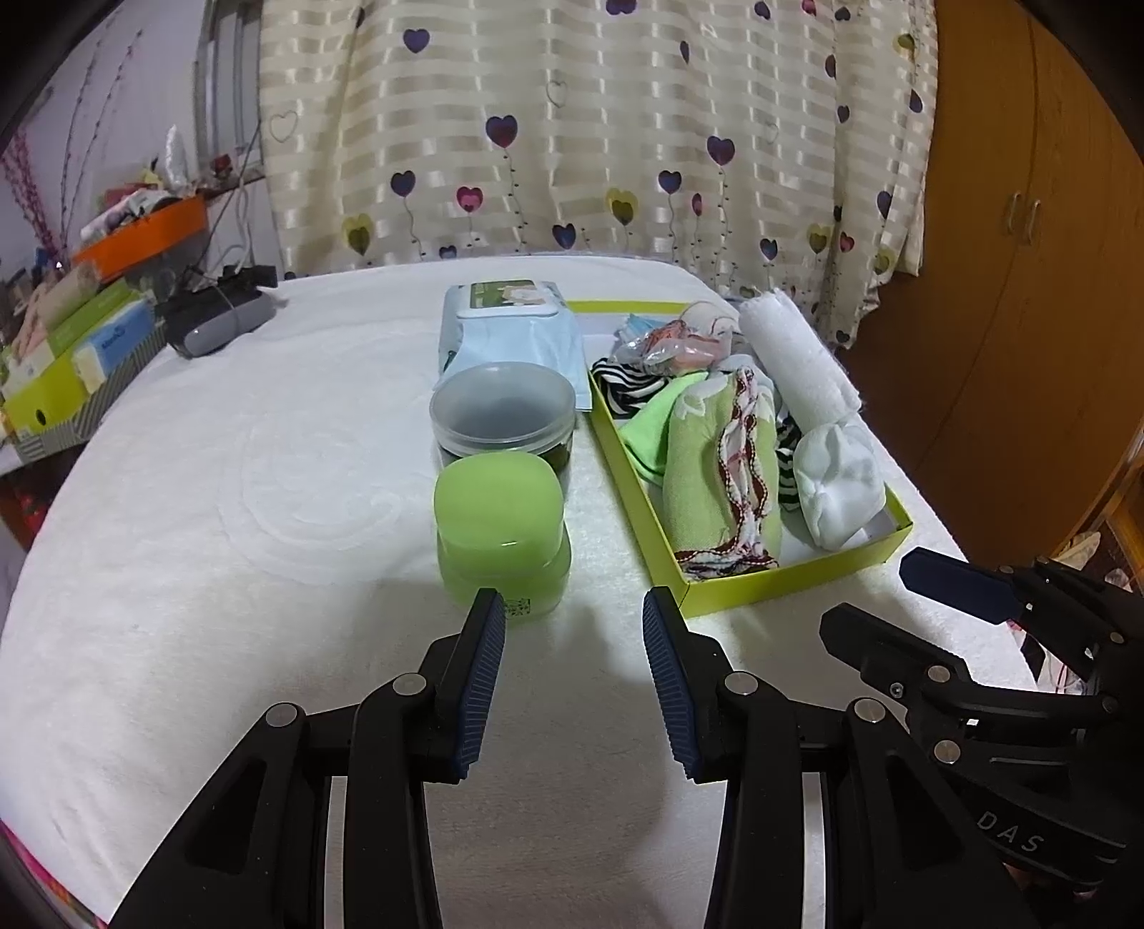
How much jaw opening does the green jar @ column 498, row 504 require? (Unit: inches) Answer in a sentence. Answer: Side to side, the width of the green jar @ column 498, row 504 is about 1.8 inches.
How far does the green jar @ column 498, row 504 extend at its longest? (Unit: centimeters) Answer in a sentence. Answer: Along its longest axis, the green jar @ column 498, row 504 measures 6.6 centimeters.
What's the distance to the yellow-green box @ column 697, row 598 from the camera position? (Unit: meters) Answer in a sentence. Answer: The estimated depth of the yellow-green box @ column 697, row 598 from the camera is 0.174 meters.
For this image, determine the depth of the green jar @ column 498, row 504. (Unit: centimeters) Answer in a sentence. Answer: From the viewpoint of this photo, the green jar @ column 498, row 504 is 15.5 centimeters away.
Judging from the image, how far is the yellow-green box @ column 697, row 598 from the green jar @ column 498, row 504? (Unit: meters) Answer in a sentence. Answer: distance from the yellow-green box @ column 697, row 598 to the green jar @ column 498, row 504 is roughly 0.090 meters
